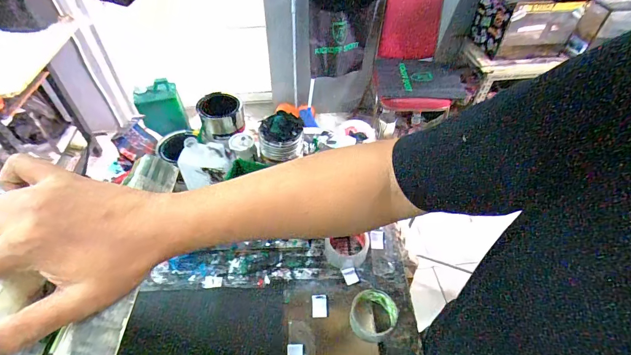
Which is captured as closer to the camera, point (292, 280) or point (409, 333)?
point (409, 333)

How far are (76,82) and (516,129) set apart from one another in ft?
7.27

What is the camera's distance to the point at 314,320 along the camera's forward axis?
2.076 ft

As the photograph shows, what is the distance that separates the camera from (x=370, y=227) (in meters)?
0.35

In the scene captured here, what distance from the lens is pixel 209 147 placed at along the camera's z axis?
60.4cm

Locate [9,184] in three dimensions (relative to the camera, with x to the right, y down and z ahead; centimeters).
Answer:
(-23.5, 0.5, 25.5)

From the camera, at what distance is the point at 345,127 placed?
96.5 cm

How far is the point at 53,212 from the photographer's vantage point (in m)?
0.22

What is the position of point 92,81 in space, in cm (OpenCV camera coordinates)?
(-129.0, -55.7, 191.7)

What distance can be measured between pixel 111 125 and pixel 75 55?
45.2 cm

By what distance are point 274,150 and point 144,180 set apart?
0.46 m

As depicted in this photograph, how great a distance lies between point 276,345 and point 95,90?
6.587ft

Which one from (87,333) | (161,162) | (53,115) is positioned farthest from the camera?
(53,115)

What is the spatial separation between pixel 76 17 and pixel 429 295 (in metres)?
2.20

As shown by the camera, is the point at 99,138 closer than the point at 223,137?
No

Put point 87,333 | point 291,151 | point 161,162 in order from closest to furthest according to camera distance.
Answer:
point 87,333 → point 161,162 → point 291,151

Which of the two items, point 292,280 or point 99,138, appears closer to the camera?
point 292,280

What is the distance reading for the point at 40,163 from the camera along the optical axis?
258 millimetres

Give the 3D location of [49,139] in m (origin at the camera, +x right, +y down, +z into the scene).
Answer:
(-1.348, -0.192, 1.682)

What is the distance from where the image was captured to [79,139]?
2001mm

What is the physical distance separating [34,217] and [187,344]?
1.496 ft

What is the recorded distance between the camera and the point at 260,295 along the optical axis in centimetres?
65.7

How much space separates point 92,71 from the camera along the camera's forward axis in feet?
6.21
